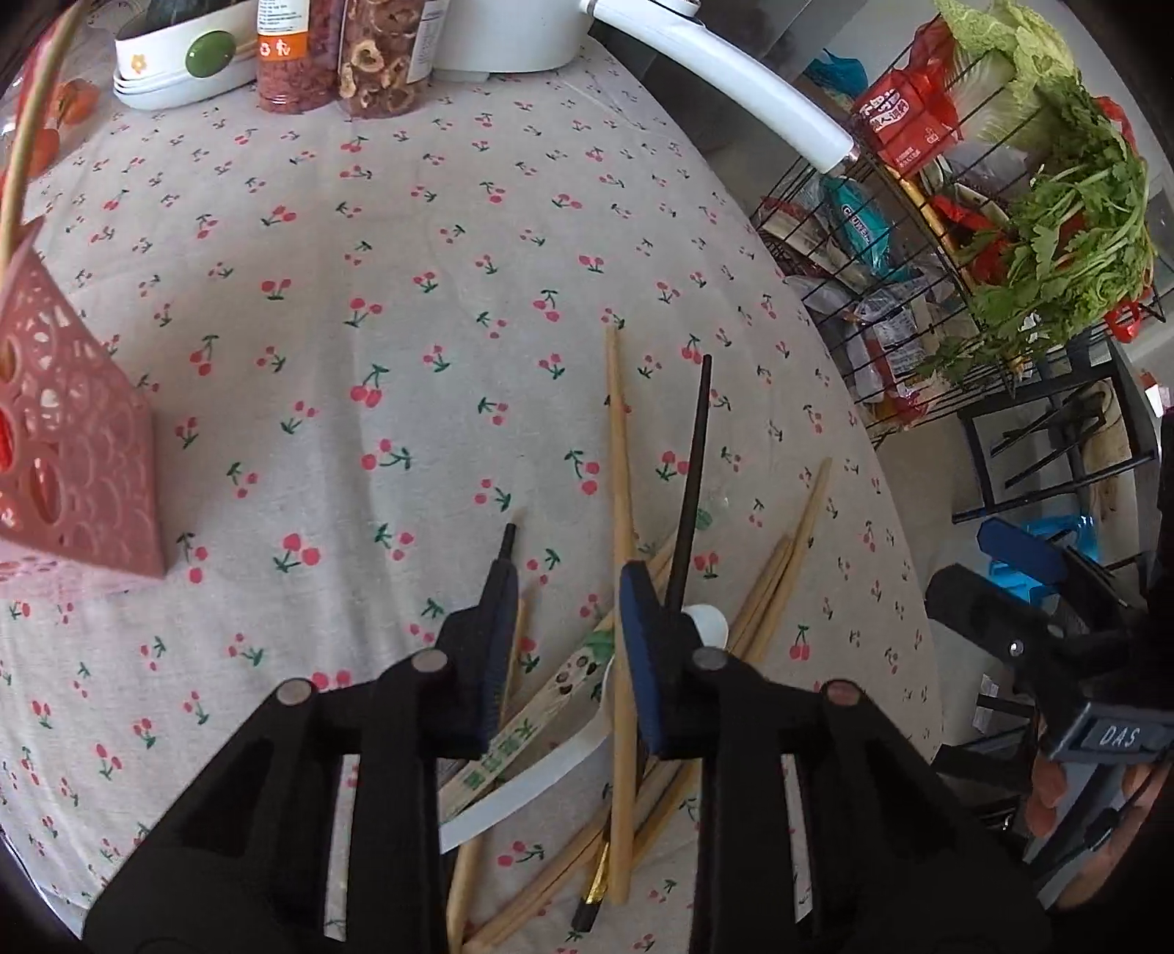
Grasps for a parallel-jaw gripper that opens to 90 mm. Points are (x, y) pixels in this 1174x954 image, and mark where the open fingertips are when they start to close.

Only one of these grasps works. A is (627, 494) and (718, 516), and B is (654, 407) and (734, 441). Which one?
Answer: B

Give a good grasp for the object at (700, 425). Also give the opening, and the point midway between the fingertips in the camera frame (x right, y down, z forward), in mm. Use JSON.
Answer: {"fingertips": [[671, 413], [719, 437]], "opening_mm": 28, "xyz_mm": [58, -16, 198]}

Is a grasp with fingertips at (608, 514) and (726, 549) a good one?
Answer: Yes

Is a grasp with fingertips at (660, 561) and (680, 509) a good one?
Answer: No

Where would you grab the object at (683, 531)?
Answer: [[641, 522], [699, 550]]

